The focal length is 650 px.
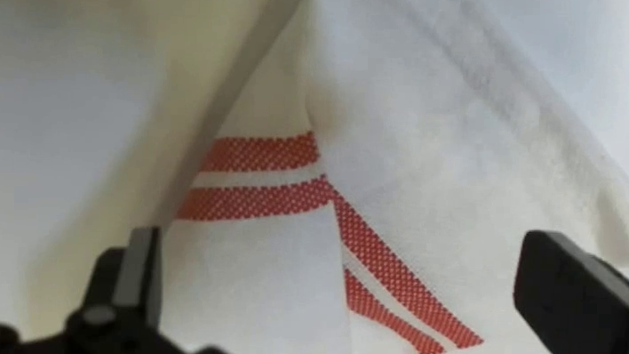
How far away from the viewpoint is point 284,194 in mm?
201

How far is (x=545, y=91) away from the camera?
0.210 metres

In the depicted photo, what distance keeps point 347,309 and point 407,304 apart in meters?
0.023

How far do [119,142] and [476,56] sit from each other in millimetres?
112

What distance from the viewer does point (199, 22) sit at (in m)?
0.188

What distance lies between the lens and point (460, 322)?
25.2cm

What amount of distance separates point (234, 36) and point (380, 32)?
1.66 inches

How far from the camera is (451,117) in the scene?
206mm

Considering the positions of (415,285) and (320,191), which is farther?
(415,285)

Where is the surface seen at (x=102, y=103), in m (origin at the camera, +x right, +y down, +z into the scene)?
(-0.067, -0.023, 0.198)

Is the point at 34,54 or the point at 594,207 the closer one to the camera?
the point at 34,54

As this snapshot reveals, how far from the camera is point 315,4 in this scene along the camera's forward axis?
0.590 ft

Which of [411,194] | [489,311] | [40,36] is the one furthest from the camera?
[489,311]

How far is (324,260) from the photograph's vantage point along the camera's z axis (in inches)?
8.56

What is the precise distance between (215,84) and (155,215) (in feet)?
0.179

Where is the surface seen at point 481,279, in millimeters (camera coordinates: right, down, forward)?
(58, 36, 242)

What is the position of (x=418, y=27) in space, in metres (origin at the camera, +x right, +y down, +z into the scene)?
(0.029, -0.042, 0.191)

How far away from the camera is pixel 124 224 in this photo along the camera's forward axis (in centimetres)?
22.4

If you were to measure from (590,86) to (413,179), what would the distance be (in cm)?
5.9

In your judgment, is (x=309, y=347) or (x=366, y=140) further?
(x=309, y=347)

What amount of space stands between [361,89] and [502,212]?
0.227 ft

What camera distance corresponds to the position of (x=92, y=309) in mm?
112

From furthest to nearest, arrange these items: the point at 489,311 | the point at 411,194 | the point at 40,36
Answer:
1. the point at 489,311
2. the point at 411,194
3. the point at 40,36
